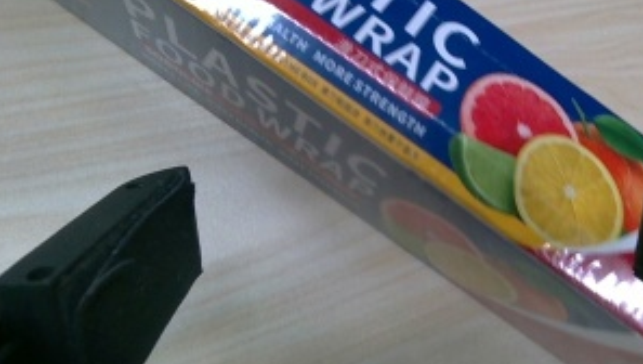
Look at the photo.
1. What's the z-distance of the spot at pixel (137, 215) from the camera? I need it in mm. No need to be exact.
76 mm
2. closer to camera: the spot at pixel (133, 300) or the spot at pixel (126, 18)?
the spot at pixel (133, 300)
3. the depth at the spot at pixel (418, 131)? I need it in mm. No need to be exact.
108 mm
